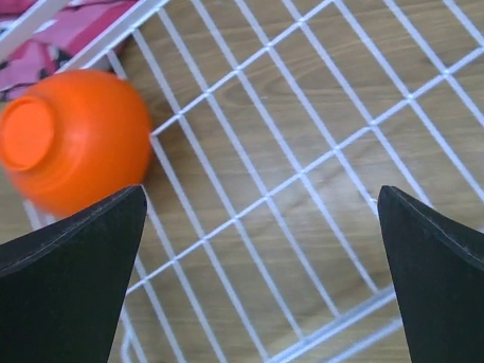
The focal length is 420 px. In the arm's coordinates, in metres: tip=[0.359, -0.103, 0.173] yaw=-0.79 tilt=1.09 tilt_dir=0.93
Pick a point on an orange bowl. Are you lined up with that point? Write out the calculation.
Orange bowl: at (71, 144)
Where the gripper would land if it went straight down: (328, 212)
Error right in the image ≈ -0.144 m
Error up in the image ≈ 0.040 m
Image right, in the arm's axes = (cos(yaw), sin(yaw)) = (cos(-0.79), sin(-0.79)) = (0.704, -0.710)
Image up, in the arm's axes = (-sin(yaw), cos(yaw)) = (0.710, 0.704)
Move = error right × image right + error up × image up = -0.144 × (0.704, -0.710) + 0.040 × (0.710, 0.704) = (-0.073, 0.130) m
Goal = tip + move = (0.359, -0.103) + (-0.073, 0.130) = (0.286, 0.027) m
Distance to move = √((-0.073)² + 0.130²) = 0.149 m
Lined up (within 0.02 m)? 0.149 ≥ 0.02, so no
